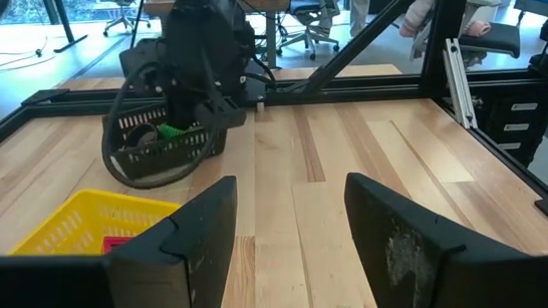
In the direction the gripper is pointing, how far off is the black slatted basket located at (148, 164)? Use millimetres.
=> 278 millimetres.
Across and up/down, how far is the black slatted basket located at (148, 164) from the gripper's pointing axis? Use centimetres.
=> You'd move 16.1 centimetres left and 12.6 centimetres down.
